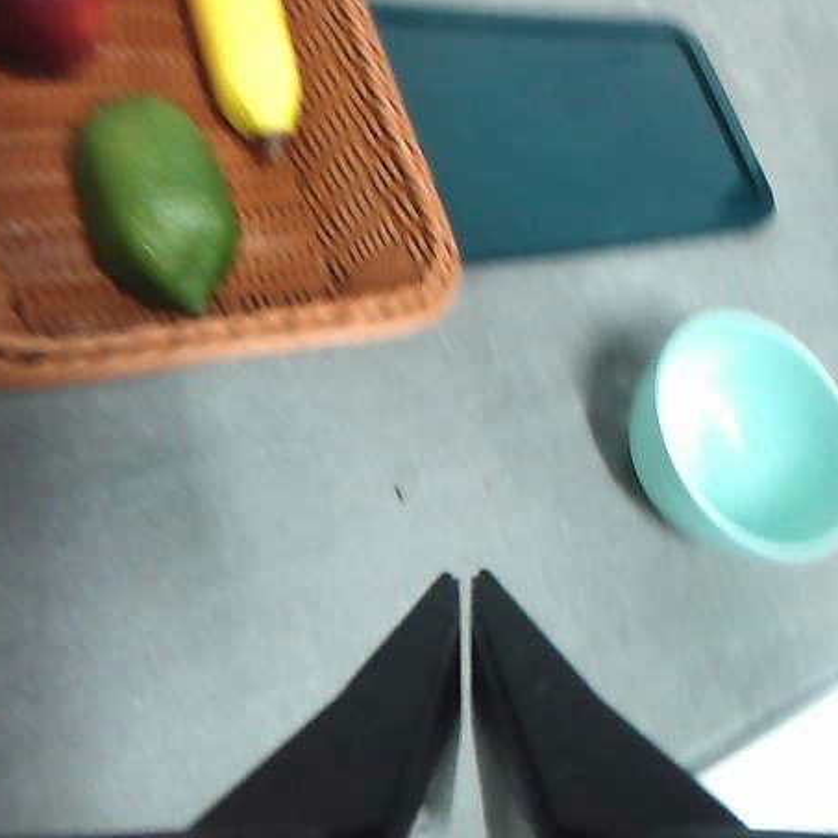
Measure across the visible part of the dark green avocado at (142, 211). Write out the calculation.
Real size ~ 5.4 cm
Edges: (85, 231), (226, 184)
Size in the image = sqrt((226 - 85)**2 + (231 - 184)**2) = 149 px
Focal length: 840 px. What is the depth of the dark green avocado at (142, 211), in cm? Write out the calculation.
Distance from the camera = focal length * real size / size in the image = 840 * 5.4 / 149 = 30.4 cm
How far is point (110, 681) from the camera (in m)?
0.29
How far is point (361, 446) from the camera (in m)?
0.37
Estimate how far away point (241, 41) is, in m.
0.36
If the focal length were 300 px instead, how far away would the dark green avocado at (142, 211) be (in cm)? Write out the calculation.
Distance from the camera = focal length * real size / size in the image = 300 * 5.4 / 149 = 10.9 cm
